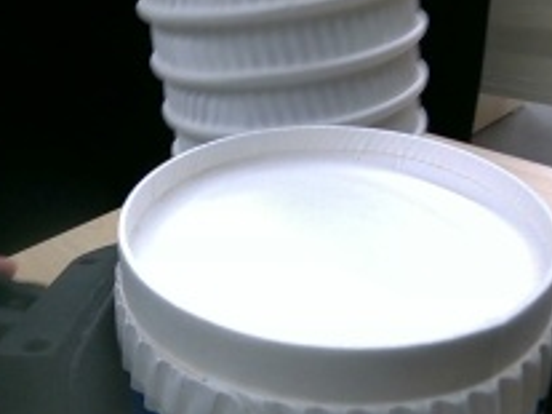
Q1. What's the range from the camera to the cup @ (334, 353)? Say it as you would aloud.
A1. six centimetres

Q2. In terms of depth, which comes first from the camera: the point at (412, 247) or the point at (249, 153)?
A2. the point at (412, 247)

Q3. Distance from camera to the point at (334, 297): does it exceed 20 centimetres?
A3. no

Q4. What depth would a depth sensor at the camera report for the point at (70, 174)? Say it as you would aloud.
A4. one hundred thirty-one centimetres

